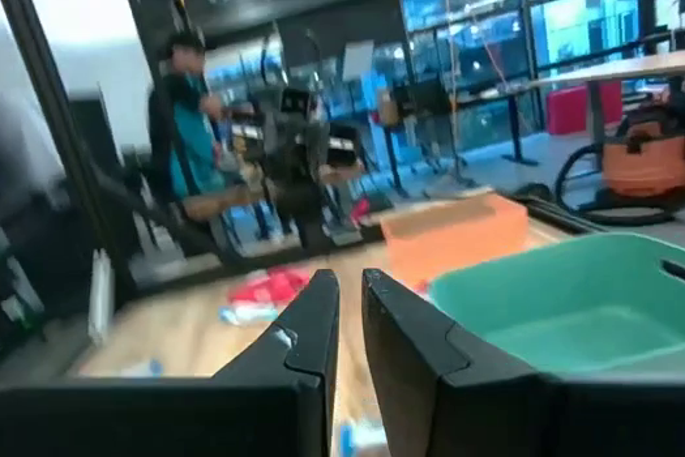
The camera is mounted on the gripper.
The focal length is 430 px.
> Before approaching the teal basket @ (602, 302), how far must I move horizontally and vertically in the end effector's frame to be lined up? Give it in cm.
Move the gripper 26.4 centimeters right and 16.4 centimeters down.
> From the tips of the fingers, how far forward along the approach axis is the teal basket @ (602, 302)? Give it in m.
About 0.258 meters, forward only.
